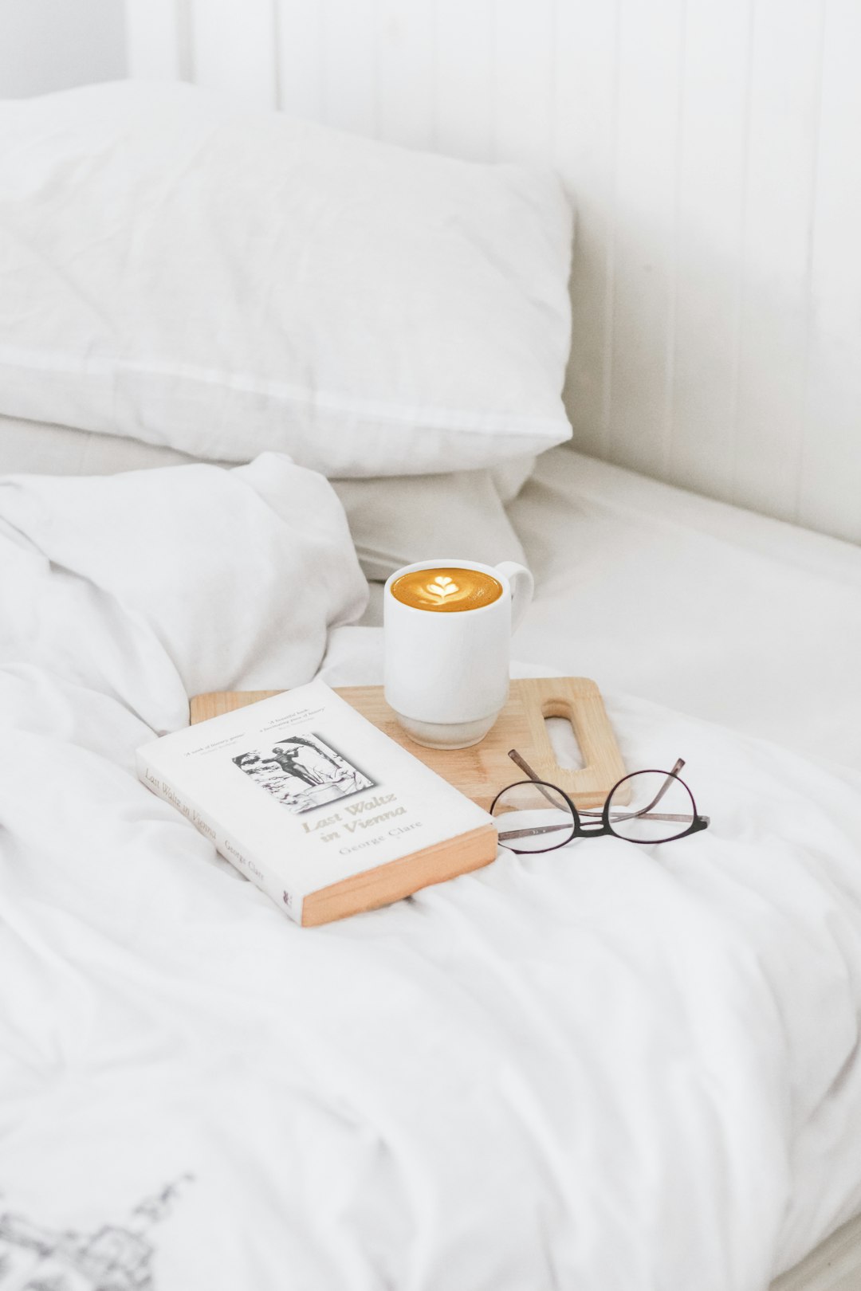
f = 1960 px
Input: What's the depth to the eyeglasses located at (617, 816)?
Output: The camera sees the eyeglasses located at (617, 816) at a depth of 113 centimeters.
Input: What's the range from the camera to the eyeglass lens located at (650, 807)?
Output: In camera coordinates, the eyeglass lens located at (650, 807) has a depth of 114 centimeters.
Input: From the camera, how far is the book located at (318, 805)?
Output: The book located at (318, 805) has a depth from the camera of 110 centimeters.
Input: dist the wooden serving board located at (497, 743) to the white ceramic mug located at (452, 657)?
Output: The wooden serving board located at (497, 743) and the white ceramic mug located at (452, 657) are 8 centimeters apart.
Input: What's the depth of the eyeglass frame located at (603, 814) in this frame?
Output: The z-distance from the camera to the eyeglass frame located at (603, 814) is 112 centimeters.
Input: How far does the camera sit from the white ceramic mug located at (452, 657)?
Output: In this image, the depth of the white ceramic mug located at (452, 657) is roughly 117 centimeters.
